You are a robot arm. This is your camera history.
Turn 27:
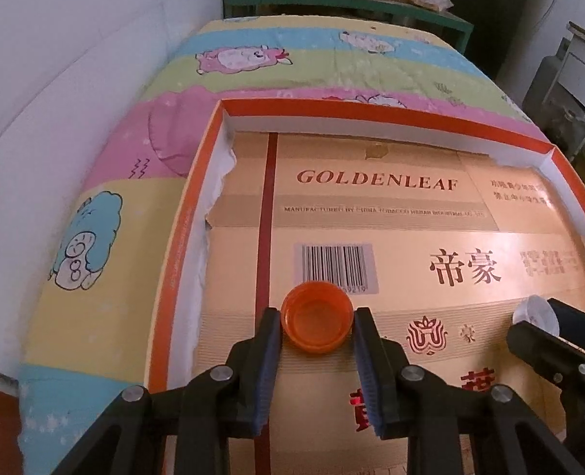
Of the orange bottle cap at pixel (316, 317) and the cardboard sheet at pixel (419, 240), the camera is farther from the cardboard sheet.
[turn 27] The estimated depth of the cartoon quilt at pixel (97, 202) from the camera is 175 mm.
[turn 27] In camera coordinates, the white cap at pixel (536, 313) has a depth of 117 mm.
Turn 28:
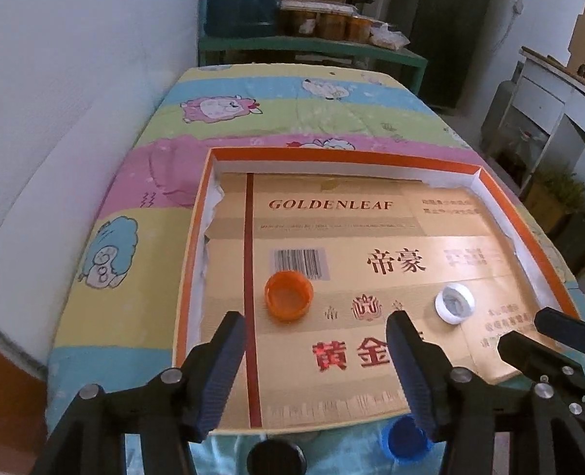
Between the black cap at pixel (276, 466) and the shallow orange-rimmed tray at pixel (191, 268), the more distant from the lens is the shallow orange-rimmed tray.
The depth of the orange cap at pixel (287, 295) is 190 mm.
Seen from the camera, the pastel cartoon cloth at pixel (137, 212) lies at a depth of 243 mm.
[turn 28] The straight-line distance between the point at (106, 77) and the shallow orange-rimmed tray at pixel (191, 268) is 260 mm.
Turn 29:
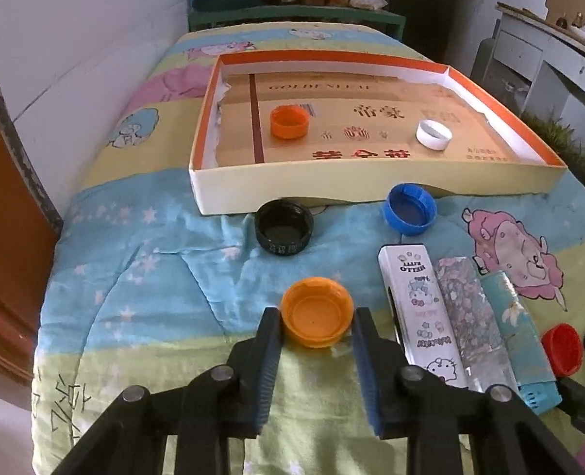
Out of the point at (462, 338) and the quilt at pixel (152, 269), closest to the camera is the point at (462, 338).
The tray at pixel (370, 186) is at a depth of 167 mm.
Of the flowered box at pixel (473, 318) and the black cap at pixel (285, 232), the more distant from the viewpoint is the black cap.
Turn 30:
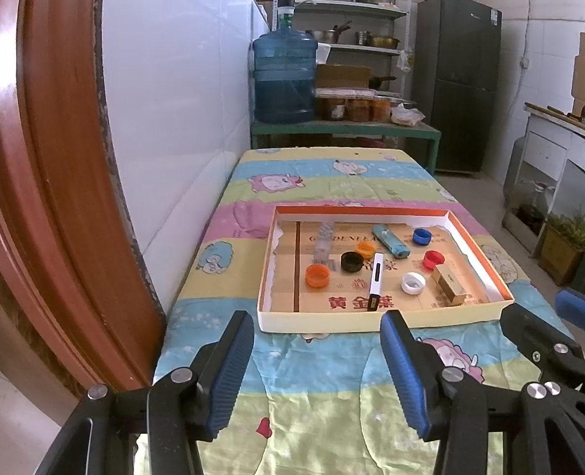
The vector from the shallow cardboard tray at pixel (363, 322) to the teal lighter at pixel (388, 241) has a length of 172 mm.
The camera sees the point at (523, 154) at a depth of 1221 mm.
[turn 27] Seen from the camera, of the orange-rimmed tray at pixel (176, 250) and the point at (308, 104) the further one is the point at (308, 104).
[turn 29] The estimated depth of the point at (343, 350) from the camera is 119 mm.
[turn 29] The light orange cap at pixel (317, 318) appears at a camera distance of 125 mm.
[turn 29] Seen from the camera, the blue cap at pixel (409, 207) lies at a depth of 169 mm.
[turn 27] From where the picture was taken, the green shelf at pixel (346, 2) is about 673 mm away.
